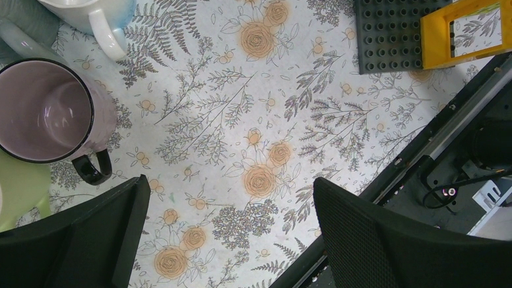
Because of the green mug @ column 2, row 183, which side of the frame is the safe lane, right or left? right
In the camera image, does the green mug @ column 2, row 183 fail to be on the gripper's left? no
